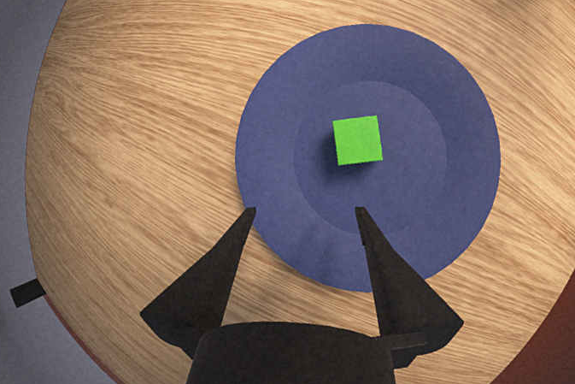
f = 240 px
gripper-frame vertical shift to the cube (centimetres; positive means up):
+3.6
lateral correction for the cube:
right
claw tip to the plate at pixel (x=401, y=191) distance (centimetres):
9.9
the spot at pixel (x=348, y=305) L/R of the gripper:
right
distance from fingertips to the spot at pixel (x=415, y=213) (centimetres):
11.2
